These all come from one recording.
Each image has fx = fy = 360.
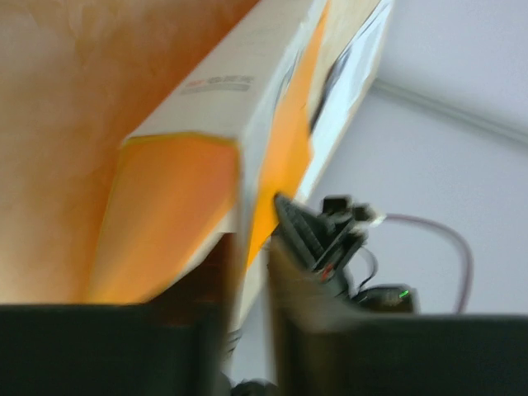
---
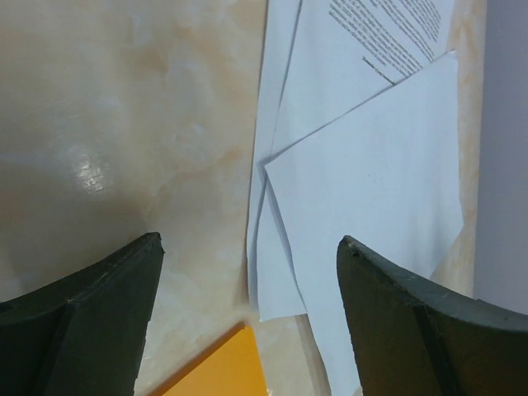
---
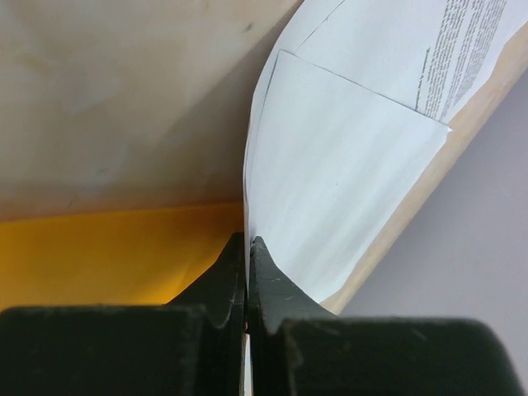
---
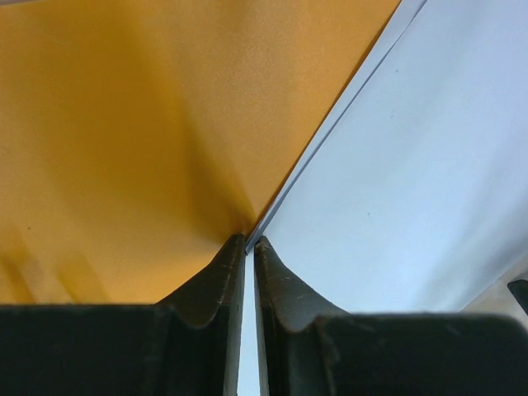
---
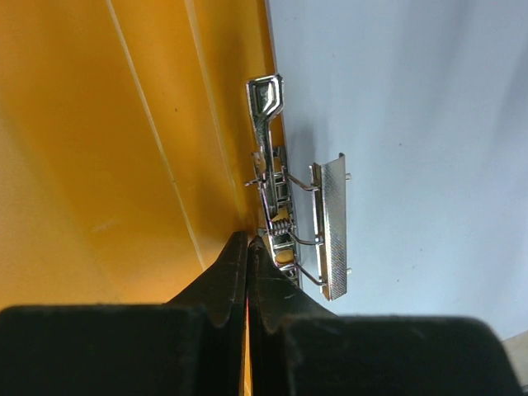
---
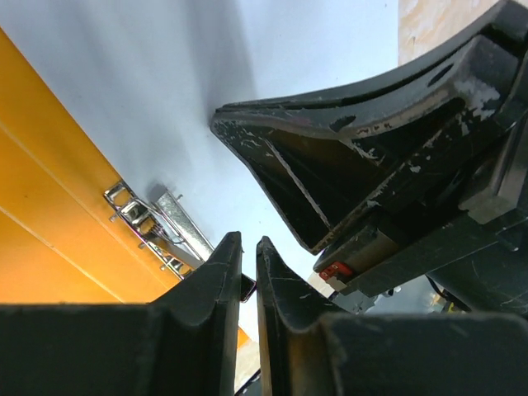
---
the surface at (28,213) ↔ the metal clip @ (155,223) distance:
0.058 m
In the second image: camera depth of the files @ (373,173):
0.274 m
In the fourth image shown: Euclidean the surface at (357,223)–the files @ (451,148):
0.052 m
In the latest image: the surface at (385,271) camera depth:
0.126 m
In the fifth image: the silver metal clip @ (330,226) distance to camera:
0.138 m
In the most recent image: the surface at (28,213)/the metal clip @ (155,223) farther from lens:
The metal clip @ (155,223)
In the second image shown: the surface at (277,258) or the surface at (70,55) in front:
The surface at (70,55)
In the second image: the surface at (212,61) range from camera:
0.158 m
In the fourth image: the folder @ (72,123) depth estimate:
0.096 m
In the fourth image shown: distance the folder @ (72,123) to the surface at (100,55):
0.021 m
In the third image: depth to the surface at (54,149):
0.076 m
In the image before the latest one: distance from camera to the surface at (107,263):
0.131 m
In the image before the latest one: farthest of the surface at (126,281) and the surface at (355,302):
The surface at (355,302)
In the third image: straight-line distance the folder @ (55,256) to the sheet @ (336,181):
0.155 m
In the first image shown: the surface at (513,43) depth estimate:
0.646 m
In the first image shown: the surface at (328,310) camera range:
0.074 m
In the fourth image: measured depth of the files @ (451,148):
0.159 m
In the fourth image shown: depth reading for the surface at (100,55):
0.089 m
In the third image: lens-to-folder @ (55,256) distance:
0.092 m
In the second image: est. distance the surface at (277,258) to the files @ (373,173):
0.114 m
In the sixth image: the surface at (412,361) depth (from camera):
0.031 m
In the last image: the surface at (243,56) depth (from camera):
0.176 m
